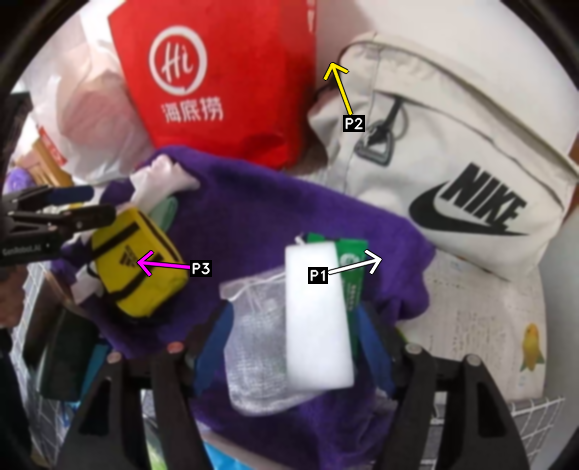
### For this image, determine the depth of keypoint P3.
6.3 inches

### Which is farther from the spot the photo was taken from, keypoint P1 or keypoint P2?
keypoint P2

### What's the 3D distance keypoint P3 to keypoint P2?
12.4 inches

